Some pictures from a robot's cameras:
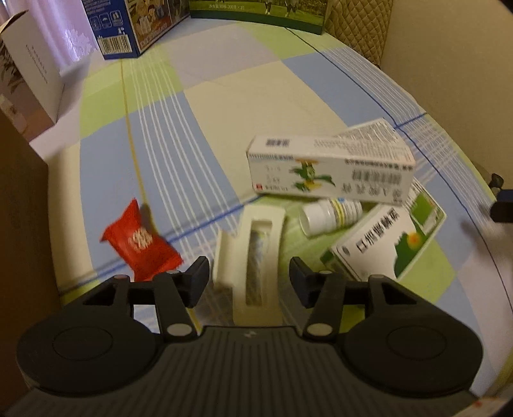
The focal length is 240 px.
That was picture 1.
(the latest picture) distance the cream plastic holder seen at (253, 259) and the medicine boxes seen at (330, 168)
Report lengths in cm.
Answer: 8.6
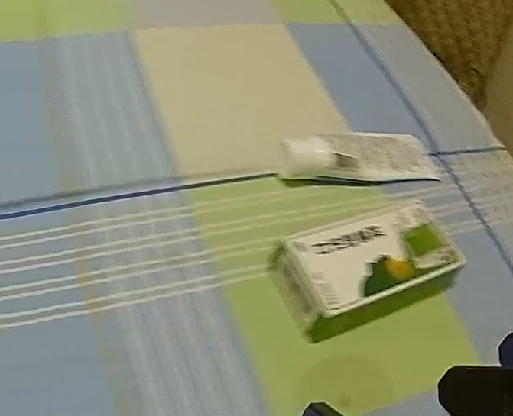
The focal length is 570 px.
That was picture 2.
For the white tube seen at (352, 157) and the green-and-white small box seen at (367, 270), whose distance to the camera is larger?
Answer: white tube
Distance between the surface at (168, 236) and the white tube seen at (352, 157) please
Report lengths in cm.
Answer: 14.7
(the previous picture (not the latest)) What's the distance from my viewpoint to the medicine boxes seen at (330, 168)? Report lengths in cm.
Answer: 15.9
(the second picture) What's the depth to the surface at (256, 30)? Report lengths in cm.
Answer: 49.8
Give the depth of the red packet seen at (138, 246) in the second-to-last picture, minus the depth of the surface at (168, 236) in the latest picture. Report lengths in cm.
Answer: -17.6
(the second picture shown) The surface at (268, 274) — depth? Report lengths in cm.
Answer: 33.9
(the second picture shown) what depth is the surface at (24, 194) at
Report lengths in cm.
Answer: 32.8
